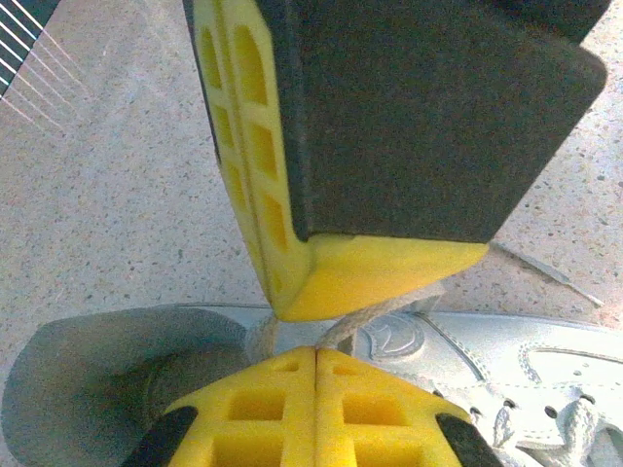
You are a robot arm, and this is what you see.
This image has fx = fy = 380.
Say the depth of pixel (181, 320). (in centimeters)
About 14.7 centimeters.
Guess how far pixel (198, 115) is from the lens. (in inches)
About 12.9 inches from the camera.
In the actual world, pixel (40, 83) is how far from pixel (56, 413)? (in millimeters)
approx 421 millimeters
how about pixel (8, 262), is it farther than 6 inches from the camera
yes
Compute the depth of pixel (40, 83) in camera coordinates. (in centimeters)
The camera is 41.1 centimeters from pixel (40, 83).
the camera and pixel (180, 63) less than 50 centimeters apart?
yes
